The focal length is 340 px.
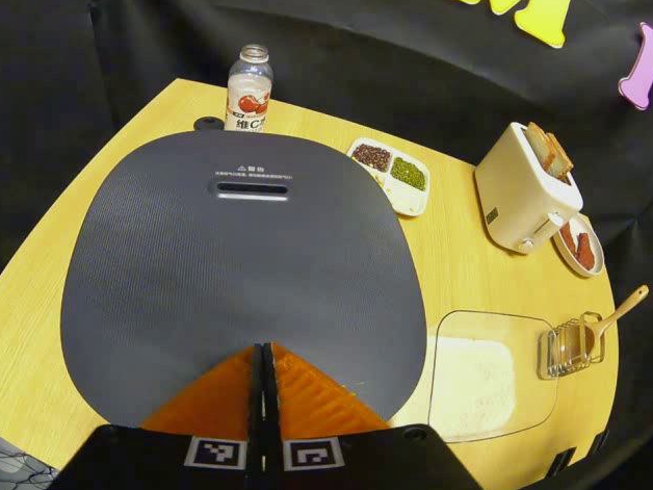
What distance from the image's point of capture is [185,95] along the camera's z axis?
51.5 centimetres

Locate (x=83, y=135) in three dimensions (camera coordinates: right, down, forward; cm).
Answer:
(-58.1, -29.0, 60.2)

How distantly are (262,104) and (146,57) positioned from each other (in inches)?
16.39

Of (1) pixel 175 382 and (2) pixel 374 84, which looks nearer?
(1) pixel 175 382

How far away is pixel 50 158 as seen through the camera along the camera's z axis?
0.546 m

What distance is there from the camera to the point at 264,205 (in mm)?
190

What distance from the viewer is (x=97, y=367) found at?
12.0cm

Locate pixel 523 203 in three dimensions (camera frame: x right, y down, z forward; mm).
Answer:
(309, -62, 447)

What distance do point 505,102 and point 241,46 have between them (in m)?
0.597

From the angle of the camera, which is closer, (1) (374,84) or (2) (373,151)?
(2) (373,151)

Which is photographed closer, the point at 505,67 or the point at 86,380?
the point at 86,380

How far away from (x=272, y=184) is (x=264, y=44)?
1.746 ft

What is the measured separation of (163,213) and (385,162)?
1.440 ft

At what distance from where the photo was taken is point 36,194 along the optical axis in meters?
0.561

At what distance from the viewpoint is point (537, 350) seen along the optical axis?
1.375ft

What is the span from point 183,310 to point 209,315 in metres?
0.013

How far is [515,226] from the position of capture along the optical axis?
0.472m

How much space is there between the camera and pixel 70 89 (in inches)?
19.00

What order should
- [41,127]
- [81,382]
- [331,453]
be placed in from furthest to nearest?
1. [41,127]
2. [81,382]
3. [331,453]

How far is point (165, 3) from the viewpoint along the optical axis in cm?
42.9

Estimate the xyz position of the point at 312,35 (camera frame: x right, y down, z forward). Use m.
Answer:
(-0.011, -0.455, 0.524)

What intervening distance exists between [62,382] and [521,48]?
0.958 meters

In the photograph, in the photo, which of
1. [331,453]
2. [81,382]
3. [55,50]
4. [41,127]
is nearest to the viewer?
[331,453]
